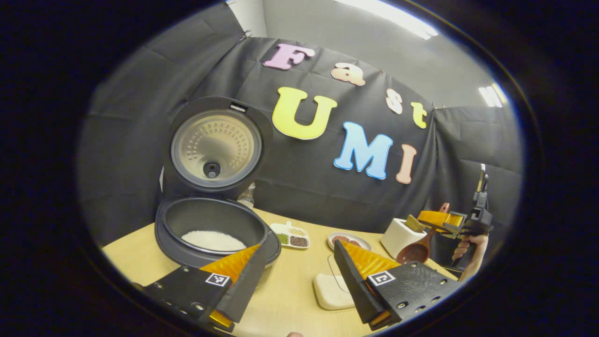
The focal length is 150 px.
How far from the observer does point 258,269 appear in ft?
0.336

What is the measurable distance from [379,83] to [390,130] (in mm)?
407

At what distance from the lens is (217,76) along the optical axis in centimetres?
65.4

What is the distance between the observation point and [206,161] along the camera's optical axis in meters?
0.310

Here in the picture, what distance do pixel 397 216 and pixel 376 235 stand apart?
29.7 centimetres

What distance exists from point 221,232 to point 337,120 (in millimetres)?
827

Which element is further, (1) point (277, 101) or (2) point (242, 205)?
(1) point (277, 101)

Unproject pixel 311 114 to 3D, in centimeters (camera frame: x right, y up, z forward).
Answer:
(6.7, 36.8, 79.2)

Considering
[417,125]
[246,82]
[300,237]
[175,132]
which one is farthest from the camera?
[417,125]

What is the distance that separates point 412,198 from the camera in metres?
0.901

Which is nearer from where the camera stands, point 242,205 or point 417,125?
point 242,205

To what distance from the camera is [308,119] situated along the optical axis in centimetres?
79.5

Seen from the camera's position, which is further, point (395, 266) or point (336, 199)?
point (336, 199)

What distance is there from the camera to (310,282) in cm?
31.8

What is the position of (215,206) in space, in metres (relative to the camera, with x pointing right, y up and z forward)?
(-0.224, -0.102, 0.341)

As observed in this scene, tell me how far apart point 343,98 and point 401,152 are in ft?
1.826

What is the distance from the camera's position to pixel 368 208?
876mm

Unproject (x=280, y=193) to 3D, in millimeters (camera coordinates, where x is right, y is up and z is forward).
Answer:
(-105, -135, 811)

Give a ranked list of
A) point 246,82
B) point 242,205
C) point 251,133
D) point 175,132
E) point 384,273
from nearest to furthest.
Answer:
point 384,273, point 175,132, point 251,133, point 242,205, point 246,82

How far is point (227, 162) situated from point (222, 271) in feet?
1.053

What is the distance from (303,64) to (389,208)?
1.271 metres

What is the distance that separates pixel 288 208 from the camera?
0.829 m

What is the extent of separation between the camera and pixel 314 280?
0.306 m
